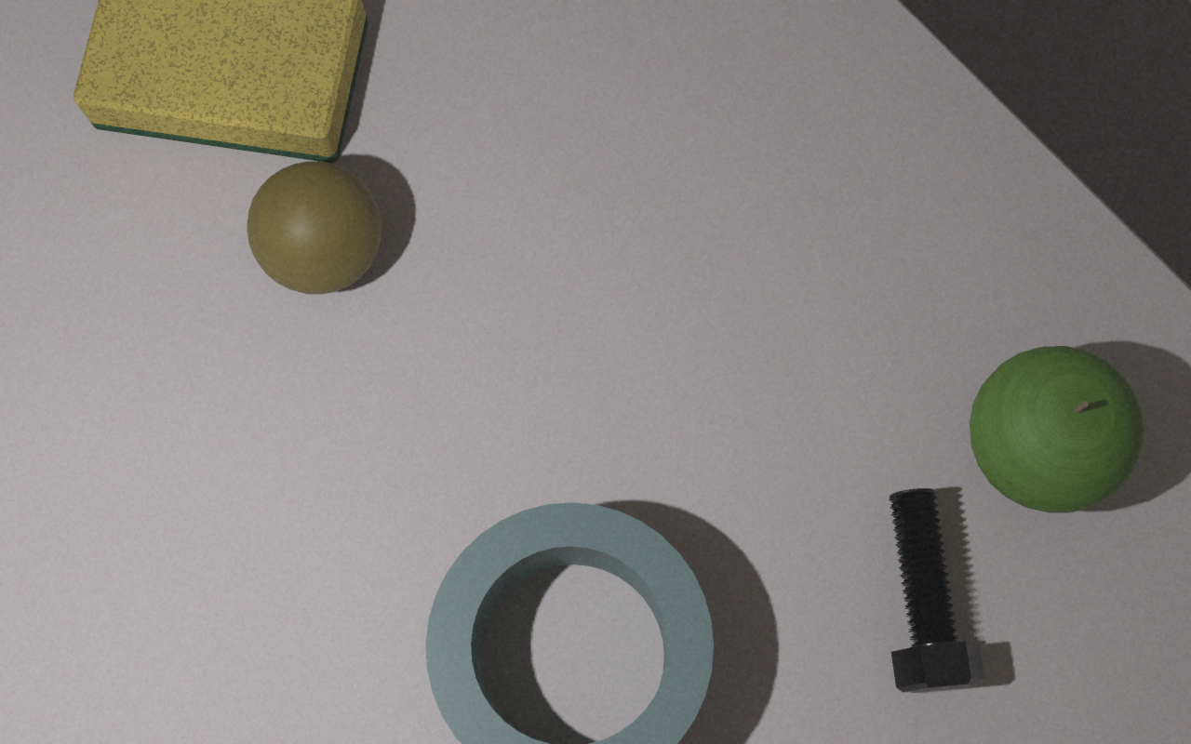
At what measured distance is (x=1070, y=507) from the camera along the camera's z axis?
2.065ft

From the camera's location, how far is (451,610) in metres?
0.610

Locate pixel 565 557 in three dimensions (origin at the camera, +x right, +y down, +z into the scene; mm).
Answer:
(-12, 76, 642)

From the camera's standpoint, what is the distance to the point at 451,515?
668 millimetres

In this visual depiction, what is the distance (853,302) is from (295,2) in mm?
281

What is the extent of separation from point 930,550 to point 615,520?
0.428ft

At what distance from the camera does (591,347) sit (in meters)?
0.688

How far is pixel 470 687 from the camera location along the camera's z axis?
0.602 metres

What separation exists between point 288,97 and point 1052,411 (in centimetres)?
34.8

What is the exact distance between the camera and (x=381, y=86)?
722 mm

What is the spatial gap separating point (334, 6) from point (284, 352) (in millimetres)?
156

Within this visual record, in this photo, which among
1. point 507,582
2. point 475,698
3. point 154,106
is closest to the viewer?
point 475,698

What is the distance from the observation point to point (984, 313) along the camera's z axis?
0.690 metres

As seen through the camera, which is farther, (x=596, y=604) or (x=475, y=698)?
(x=596, y=604)

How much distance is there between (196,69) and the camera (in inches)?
27.23

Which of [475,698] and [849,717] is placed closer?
[475,698]

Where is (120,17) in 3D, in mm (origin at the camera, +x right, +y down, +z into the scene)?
(-211, -158, 699)
